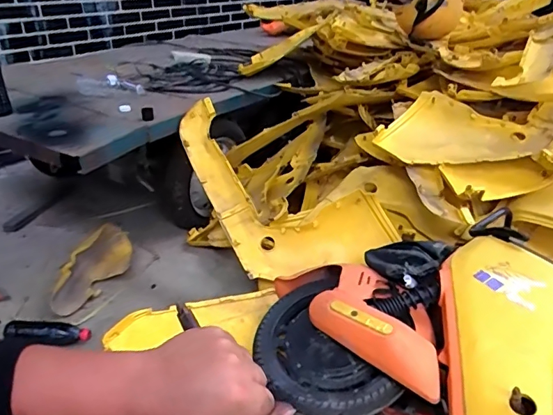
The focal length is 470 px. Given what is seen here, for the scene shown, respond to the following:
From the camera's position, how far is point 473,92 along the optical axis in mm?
1514

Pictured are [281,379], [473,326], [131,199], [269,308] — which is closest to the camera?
[473,326]

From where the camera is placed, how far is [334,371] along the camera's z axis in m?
1.03

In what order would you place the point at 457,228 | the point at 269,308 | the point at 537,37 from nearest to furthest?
the point at 269,308 < the point at 457,228 < the point at 537,37

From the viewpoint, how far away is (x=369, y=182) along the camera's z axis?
1537 millimetres

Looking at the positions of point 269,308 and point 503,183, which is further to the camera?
point 503,183

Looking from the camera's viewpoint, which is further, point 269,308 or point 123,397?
point 269,308

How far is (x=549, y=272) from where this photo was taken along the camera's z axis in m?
1.02

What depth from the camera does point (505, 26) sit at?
1848 millimetres

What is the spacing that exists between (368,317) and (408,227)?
1.786 ft

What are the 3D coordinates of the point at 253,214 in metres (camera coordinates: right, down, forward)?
(-0.070, 0.020, 1.387)

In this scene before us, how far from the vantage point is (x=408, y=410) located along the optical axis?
3.377ft

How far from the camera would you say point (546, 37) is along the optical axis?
1518mm

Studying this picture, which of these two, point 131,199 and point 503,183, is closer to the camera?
point 503,183

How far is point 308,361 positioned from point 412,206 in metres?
0.66

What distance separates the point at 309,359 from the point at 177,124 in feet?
2.67

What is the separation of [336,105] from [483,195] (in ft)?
2.14

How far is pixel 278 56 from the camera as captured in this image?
6.696 ft

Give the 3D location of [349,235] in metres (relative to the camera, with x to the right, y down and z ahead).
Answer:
(0.207, 0.078, 1.324)

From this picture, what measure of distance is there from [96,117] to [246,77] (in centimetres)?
85.8

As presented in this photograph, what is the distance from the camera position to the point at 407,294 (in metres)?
1.06

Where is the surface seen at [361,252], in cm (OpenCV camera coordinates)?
(23.9, 12.6, 130.5)

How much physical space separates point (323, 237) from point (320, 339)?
1.134ft
